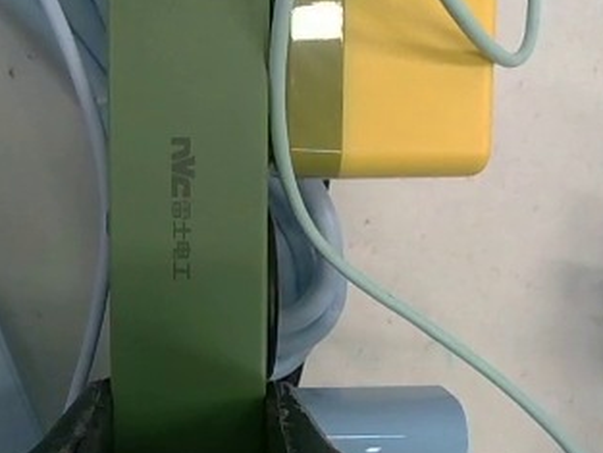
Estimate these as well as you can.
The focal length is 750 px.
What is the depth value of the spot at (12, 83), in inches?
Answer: 7.4 in.
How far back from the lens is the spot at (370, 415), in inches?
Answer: 6.2 in or so.
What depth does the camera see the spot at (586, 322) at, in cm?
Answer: Approximately 30.9 cm.
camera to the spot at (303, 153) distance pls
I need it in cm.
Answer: 14.8 cm, roughly.
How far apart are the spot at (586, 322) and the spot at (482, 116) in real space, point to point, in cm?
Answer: Close to 18.1 cm.
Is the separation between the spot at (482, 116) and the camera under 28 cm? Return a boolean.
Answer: True
